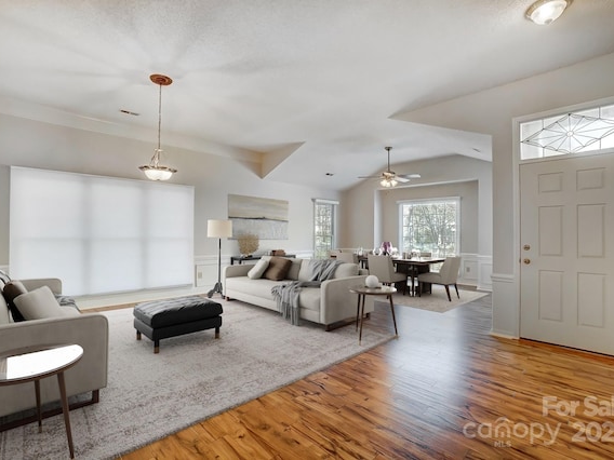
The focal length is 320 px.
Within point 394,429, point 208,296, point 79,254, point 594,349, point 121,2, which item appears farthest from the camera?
point 208,296

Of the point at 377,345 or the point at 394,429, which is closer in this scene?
the point at 394,429

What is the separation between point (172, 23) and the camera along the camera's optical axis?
9.16 ft

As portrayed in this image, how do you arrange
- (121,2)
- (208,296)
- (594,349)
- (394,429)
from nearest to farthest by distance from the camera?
(394,429)
(121,2)
(594,349)
(208,296)

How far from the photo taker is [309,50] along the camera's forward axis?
3.20 metres

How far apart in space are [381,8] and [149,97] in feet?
10.9

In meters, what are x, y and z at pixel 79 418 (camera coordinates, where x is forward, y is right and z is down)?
(2.18, -1.55, 1.28)

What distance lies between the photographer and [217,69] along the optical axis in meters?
3.60

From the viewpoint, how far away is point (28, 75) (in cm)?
379

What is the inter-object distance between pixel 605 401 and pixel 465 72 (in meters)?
3.37

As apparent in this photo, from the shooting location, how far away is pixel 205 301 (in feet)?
12.5

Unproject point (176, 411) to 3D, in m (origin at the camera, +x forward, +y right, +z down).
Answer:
(2.27, -0.93, 1.30)

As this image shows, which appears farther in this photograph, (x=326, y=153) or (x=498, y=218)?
(x=326, y=153)

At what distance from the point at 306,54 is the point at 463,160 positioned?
5512 mm

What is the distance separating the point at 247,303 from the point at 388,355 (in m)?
2.97

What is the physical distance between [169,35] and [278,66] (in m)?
1.12

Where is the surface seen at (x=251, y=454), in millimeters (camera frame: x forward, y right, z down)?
(1855, -323, 1302)

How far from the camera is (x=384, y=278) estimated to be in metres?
6.42

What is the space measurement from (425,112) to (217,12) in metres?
3.23

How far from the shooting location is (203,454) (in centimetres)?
186

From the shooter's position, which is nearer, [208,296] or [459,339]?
[459,339]

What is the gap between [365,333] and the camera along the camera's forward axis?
159 inches

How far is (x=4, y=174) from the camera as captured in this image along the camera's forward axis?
452 centimetres
